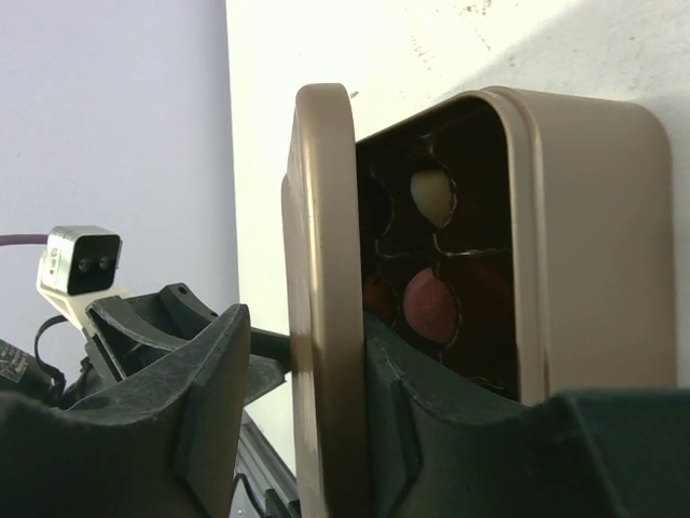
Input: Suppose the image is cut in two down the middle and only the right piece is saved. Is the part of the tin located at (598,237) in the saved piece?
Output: yes
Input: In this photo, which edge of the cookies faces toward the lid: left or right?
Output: left
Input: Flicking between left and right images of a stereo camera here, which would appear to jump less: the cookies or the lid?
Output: the cookies
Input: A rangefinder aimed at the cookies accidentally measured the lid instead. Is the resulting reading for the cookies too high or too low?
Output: too low
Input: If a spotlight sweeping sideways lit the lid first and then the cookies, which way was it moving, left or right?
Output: right
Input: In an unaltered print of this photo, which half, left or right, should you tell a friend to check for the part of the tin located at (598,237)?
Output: right
